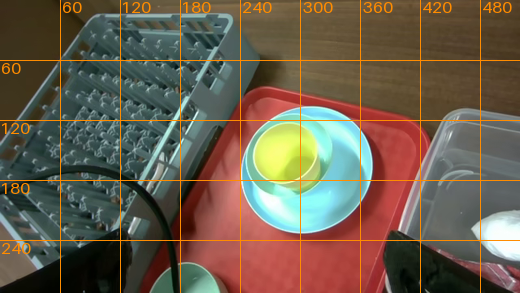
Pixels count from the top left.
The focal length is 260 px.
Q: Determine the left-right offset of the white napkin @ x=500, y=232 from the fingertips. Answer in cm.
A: Right 22.6 cm
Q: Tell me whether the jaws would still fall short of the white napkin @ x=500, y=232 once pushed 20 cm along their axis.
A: No
